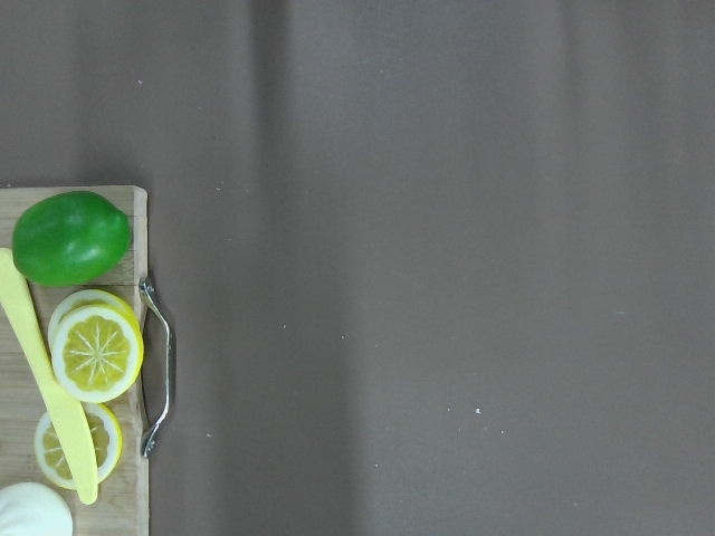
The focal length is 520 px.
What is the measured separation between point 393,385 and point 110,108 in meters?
0.27

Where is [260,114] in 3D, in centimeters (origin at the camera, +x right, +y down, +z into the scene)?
(-6.4, -10.1, 34.2)

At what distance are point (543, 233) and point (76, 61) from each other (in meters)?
0.33

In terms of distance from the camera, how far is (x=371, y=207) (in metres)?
0.34

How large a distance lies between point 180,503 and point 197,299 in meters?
0.14

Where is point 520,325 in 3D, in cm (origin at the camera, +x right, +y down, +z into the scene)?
(10.3, 3.8, 32.8)

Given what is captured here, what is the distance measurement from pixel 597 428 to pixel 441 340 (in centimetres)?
11.1

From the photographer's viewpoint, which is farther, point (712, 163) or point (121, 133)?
point (121, 133)

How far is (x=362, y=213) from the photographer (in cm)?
33.6

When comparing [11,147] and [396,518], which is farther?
[11,147]

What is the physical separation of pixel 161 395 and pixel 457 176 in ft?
0.80

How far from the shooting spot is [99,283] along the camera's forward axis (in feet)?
1.09

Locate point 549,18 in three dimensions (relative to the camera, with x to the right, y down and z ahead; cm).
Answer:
(12.2, -15.8, 32.8)

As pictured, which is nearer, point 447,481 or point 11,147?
point 447,481

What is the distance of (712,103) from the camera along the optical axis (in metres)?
0.32

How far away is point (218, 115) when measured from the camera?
344 millimetres

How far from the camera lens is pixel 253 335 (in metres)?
0.34

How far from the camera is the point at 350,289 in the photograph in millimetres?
336

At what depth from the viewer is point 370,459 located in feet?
1.10

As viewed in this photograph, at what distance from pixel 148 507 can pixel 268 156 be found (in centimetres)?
24.6

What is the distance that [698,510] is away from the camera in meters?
0.32
